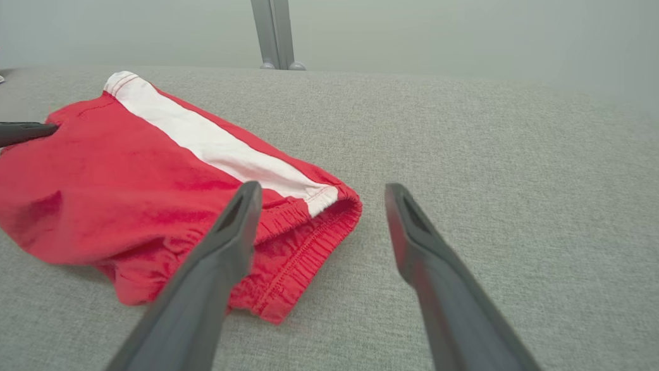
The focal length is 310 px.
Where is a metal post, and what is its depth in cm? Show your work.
Position in the image: (270, 1)
Edges: (252, 7), (288, 1)
Size in pixels = √((288 - 252)² + (7 - 1)²) = 36 px
Physical size ≈ 7.8 cm
Distance from the camera = focal length × physical size / size in pixels = 310 × 7.8 / 36 = 67.2 cm
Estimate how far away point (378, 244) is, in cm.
21.1
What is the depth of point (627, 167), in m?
0.257
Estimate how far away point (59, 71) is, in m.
0.465
